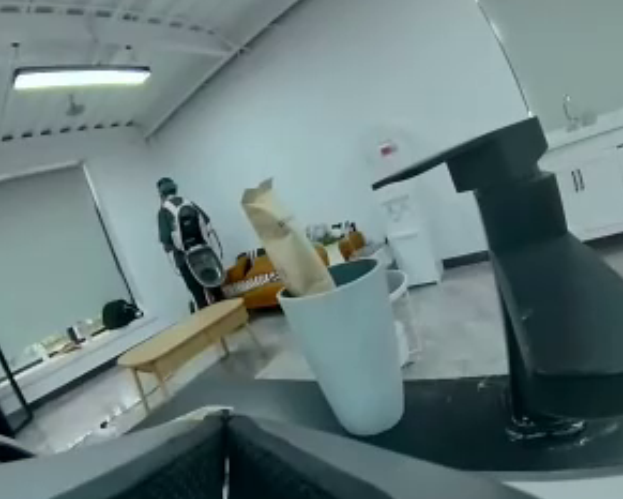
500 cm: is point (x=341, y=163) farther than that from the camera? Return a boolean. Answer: False
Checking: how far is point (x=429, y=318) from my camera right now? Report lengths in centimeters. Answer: The camera is 212 cm from point (x=429, y=318).
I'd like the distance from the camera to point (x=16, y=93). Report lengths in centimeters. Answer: I'd estimate 201 cm.
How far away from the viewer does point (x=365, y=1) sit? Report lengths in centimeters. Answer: 251 cm.
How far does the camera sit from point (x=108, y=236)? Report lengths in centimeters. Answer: I'd say 369 cm.
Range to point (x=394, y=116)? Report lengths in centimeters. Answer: About 274 cm from the camera.
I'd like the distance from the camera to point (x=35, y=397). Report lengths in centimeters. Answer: The depth is 242 cm.
